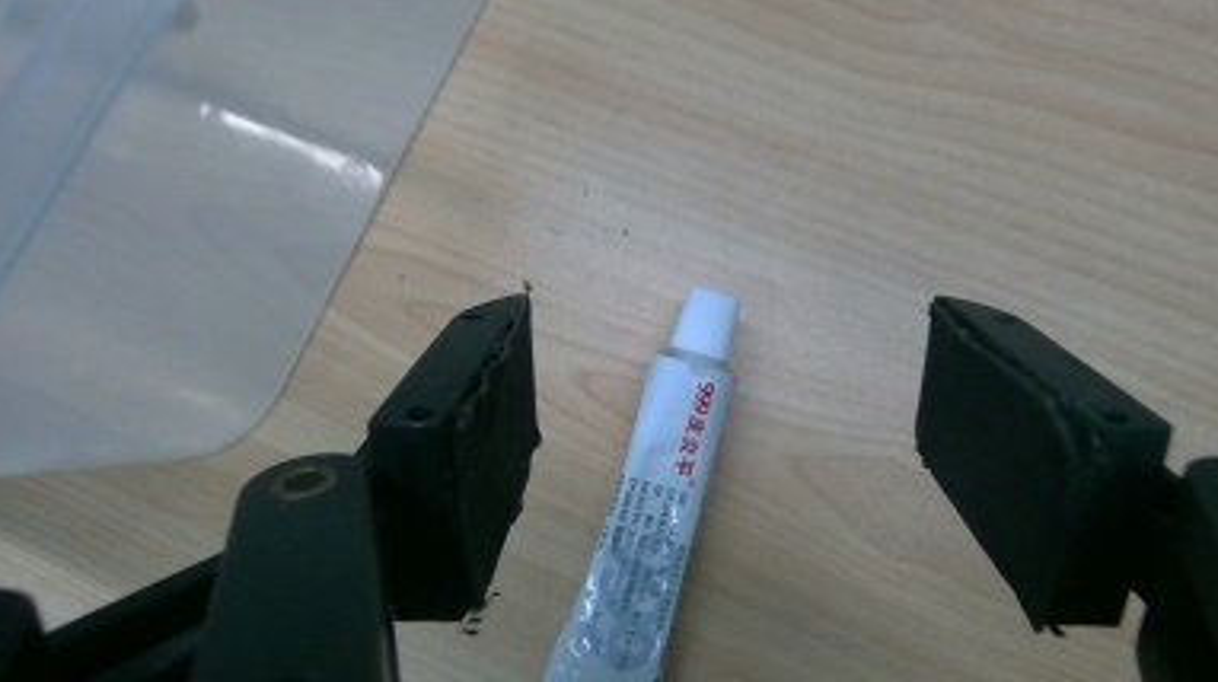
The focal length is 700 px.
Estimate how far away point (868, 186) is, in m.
0.194
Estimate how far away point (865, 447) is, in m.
0.181
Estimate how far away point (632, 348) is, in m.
0.187
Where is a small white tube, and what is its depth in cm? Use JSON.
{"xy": [616, 635], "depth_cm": 15.8}
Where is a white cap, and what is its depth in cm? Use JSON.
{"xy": [706, 329], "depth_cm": 17.1}
